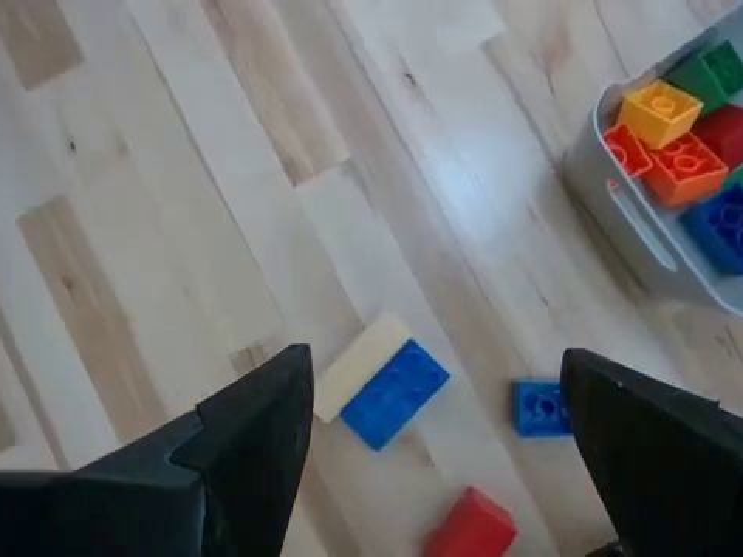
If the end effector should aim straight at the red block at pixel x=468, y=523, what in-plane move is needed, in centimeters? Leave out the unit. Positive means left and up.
[-3.2, -17.5]
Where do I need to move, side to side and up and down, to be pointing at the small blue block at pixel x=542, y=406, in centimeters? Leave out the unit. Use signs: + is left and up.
[-7.8, -11.9]
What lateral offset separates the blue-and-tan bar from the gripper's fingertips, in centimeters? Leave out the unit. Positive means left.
1.6
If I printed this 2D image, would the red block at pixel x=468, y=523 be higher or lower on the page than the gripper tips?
lower
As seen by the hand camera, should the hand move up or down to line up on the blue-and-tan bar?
down
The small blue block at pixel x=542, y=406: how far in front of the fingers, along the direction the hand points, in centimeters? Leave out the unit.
15.9
